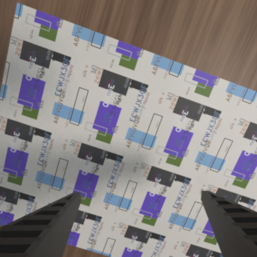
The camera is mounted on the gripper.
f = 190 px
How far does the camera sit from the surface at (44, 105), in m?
0.172 metres
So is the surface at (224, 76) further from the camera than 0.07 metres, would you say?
yes
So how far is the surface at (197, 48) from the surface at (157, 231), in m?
0.181 metres
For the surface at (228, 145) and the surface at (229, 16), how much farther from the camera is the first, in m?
0.023 metres
